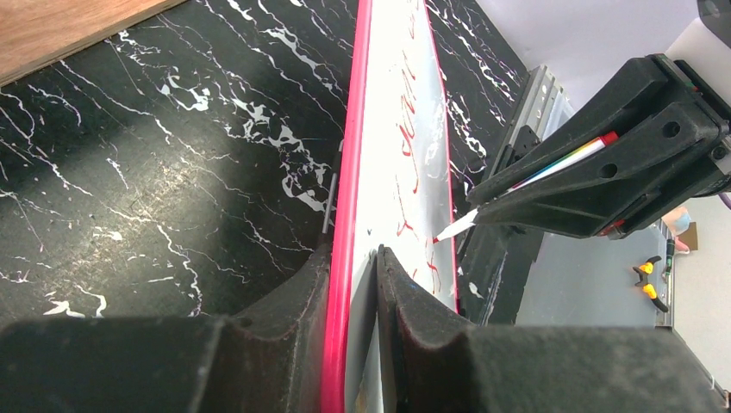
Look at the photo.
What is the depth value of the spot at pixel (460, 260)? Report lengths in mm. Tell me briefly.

The range from the camera to the spot at pixel (460, 260) is 467mm.

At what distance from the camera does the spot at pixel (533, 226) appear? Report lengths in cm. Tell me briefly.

The depth of the spot at pixel (533, 226) is 24.7cm.

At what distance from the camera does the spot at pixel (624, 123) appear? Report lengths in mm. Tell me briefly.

The distance from the camera to the spot at pixel (624, 123) is 208mm.

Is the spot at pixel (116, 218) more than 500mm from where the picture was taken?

No

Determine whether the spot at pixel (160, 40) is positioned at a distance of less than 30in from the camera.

Yes

